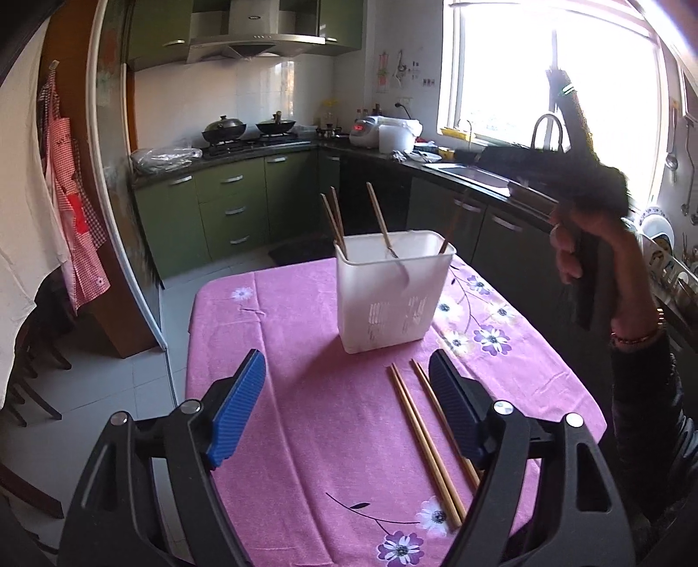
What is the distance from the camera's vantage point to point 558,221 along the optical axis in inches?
6.68

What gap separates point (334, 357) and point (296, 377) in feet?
0.21

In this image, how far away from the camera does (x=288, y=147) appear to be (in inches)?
63.56

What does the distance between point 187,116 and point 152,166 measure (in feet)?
2.02

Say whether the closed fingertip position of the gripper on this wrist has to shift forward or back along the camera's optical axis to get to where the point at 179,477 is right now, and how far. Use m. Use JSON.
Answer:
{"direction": "back", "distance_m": 0.082}

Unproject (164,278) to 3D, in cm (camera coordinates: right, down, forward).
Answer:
(-128.4, -5.6, 157.8)

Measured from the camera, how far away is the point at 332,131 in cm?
189.2

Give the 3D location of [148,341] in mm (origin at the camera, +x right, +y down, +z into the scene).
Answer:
(-1061, 296, 1130)

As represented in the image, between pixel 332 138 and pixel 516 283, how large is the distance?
65.72 inches

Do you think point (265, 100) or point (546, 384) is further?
point (265, 100)

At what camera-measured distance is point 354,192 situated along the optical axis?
62.33 inches

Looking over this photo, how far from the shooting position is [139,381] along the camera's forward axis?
100.4 centimetres

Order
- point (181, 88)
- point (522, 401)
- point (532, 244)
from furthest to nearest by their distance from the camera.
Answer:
1. point (181, 88)
2. point (532, 244)
3. point (522, 401)

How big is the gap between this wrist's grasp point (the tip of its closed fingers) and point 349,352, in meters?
0.26

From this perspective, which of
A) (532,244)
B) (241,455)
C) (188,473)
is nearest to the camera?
(188,473)

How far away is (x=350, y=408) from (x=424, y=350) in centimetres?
14.9

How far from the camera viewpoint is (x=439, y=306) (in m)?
0.47

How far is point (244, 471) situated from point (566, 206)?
0.40 m

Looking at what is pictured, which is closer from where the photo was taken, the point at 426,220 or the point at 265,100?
the point at 426,220

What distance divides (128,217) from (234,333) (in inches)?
51.09

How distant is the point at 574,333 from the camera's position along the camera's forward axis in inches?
27.69

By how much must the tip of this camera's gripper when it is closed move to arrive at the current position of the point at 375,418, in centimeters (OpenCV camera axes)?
(3.6, 12.8, 17.0)

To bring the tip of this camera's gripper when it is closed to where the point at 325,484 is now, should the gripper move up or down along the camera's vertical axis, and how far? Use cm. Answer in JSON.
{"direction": "down", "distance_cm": 17.8}

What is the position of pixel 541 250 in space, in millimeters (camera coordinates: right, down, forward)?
(681, -124, 754)

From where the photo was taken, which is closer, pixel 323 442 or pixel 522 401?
pixel 323 442

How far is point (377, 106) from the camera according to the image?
1691mm

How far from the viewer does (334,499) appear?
0.22 metres
